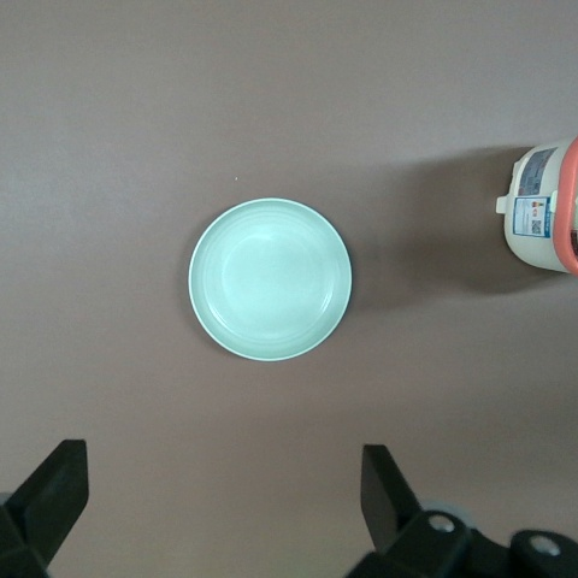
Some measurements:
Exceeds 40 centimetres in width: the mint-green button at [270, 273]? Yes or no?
no

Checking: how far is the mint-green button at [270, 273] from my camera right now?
0.561 metres

